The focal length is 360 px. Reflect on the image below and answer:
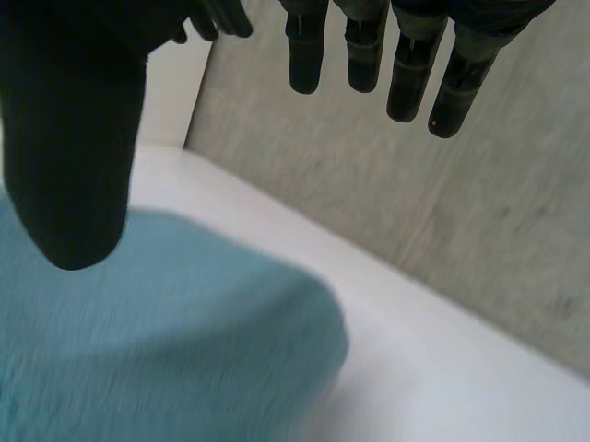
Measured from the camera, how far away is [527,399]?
36.4 centimetres

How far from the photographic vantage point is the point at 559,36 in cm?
45.3

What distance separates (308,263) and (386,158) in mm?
231

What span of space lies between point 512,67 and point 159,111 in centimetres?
64.9

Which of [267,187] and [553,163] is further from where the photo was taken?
[267,187]

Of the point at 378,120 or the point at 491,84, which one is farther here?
the point at 378,120

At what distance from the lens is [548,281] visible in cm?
46.7

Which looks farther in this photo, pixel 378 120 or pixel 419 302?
pixel 378 120

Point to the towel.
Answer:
[166, 350]

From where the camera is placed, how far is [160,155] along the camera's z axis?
73.6 centimetres

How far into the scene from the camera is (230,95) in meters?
0.789

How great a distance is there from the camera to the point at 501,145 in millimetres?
494

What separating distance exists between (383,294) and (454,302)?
0.135 meters

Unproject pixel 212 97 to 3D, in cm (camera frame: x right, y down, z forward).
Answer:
(-17.9, -27.4, 82.1)

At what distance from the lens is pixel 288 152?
704 mm

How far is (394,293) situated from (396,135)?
25.0 cm

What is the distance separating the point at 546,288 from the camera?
18.45 inches

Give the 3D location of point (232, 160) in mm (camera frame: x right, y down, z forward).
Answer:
(-128, -125, 790)
